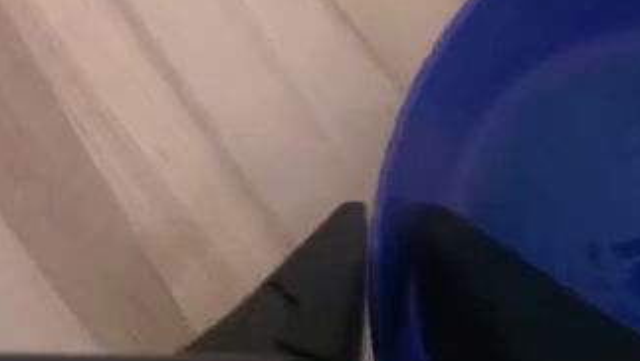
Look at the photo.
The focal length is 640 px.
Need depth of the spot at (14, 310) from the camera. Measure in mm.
144 mm.
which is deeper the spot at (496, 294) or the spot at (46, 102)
The spot at (46, 102).
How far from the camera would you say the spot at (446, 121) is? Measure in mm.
109 mm.
